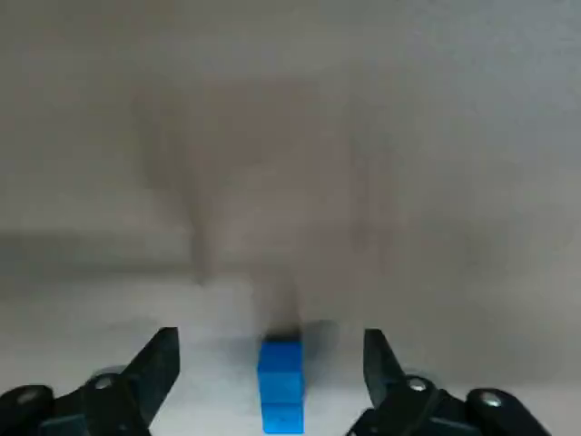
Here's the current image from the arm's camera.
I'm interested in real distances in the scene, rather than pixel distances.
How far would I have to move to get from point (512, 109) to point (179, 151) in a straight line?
13.2 cm.
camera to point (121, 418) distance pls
7.8 cm.
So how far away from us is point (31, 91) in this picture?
14.1 cm.
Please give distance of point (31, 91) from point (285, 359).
15.5 cm.
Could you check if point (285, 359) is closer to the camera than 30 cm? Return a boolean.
True
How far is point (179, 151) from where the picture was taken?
14.5 cm.
